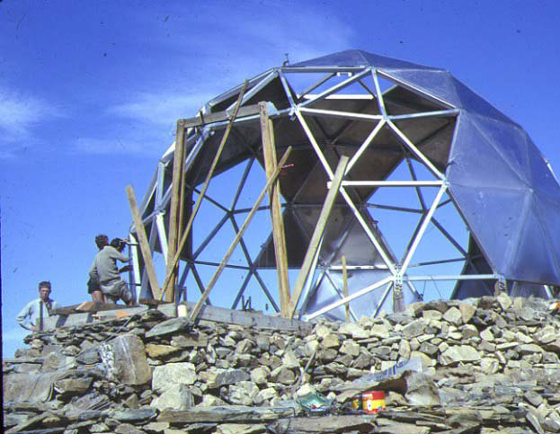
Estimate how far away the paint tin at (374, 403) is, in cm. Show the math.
Edge pixels: (361, 402), (385, 402)
Physical size: about 29.4 cm
Size in the image = 385 - 361 = 24 px
Focal length: about 800 px
Depth = focal length * physical size / size in the image = 800 * 29.4 / 24 = 980.0 cm
